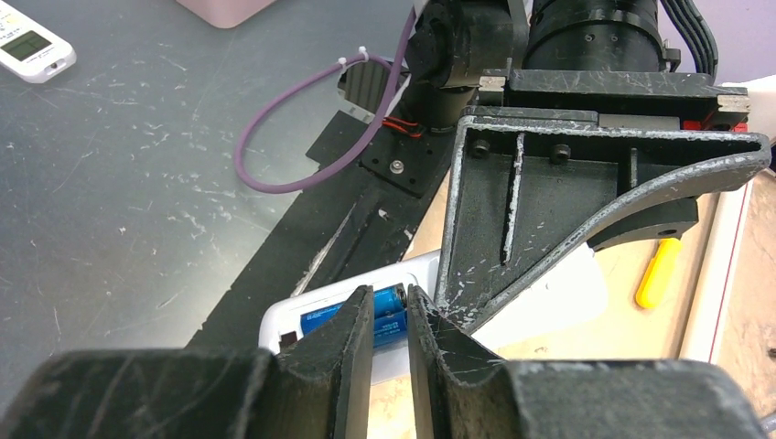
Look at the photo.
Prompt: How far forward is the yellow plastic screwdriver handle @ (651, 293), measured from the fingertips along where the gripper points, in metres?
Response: 0.121 metres.

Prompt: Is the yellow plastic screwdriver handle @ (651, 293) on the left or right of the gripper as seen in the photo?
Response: Right.

